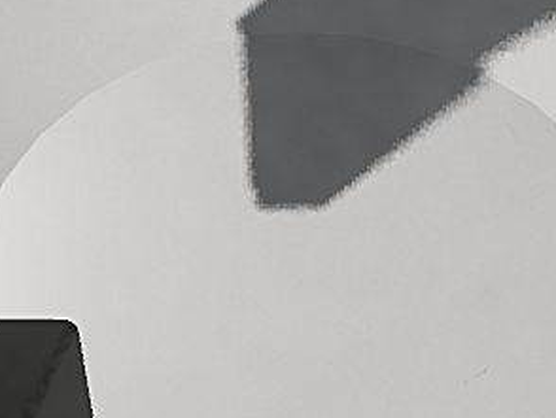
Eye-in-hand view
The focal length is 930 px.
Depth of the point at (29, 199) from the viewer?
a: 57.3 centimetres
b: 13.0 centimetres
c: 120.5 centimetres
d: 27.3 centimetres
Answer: b: 13.0 centimetres
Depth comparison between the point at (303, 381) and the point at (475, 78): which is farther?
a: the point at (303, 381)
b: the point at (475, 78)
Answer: a: the point at (303, 381)
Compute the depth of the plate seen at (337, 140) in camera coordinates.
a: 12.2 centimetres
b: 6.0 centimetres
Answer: a: 12.2 centimetres
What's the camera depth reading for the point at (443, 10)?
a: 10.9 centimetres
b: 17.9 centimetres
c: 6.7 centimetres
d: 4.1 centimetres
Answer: a: 10.9 centimetres
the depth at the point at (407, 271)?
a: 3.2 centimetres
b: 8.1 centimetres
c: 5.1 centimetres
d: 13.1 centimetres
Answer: d: 13.1 centimetres
